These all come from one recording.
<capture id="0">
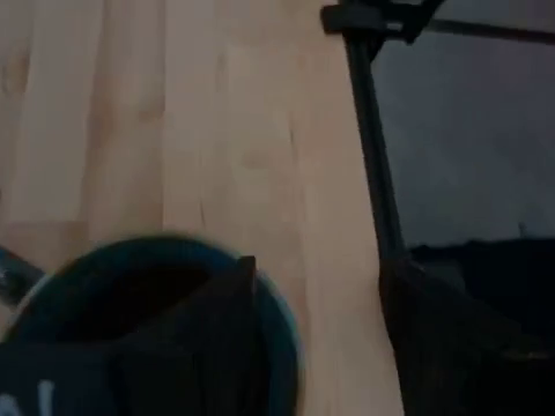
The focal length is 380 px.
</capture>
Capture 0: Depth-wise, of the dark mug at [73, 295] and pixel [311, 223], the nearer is the dark mug at [73, 295].
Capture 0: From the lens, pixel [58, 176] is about 9.8in away.
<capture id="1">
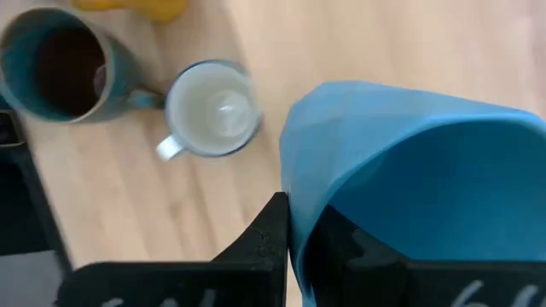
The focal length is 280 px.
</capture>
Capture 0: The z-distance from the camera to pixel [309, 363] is 9.4in.
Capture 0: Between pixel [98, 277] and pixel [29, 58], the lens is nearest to pixel [98, 277].
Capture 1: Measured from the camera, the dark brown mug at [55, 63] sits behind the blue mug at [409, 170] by 5.4in.
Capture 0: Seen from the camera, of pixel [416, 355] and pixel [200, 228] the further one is pixel [200, 228].
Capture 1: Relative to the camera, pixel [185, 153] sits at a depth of 14.0in.
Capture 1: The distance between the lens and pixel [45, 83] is 10.6in.
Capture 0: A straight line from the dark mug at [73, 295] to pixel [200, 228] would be 4.7in long.
